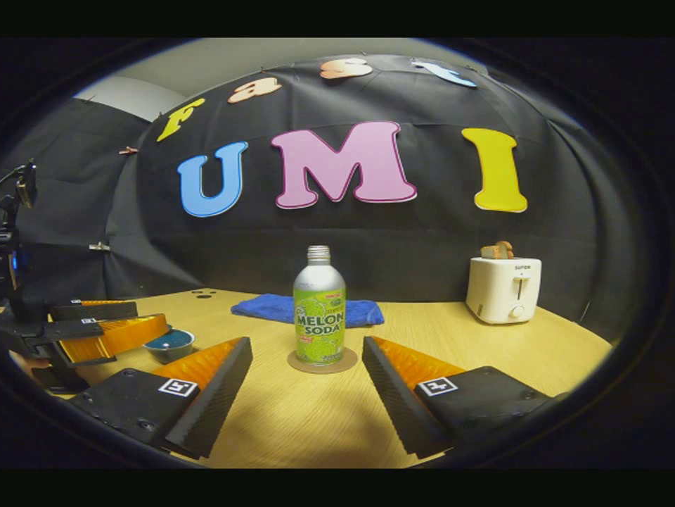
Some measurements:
The round coaster at (324, 370) sits 27.2 centimeters from the camera.
The difference in camera distance, the surface at (368, 242) minus the surface at (465, 340), is 26.7 centimeters.
The surface at (216, 277) is at a depth of 70.4 centimeters.
The green melon soda bottle at (320, 315) has a depth from the camera of 26.4 centimeters.
In camera coordinates, the surface at (305, 272) has a depth of 27.4 centimeters.
The surface at (146, 219) appears at a camera distance of 69.1 centimeters.
From the lens, the surface at (354, 332) is about 42.1 centimeters away.
